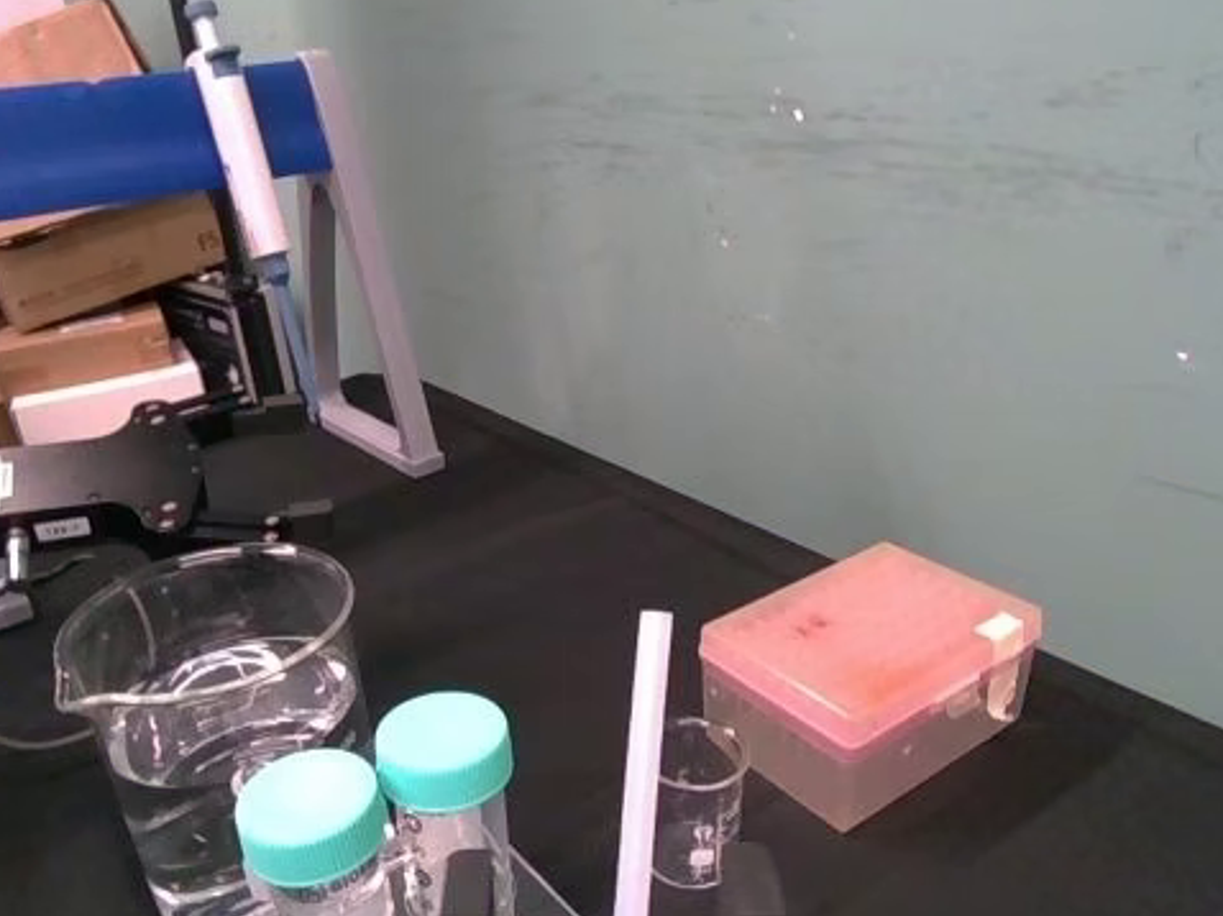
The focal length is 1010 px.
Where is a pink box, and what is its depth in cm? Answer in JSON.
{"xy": [860, 676], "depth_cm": 37.6}
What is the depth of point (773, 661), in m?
0.390
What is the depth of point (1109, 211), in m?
0.643
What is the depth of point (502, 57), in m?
1.086
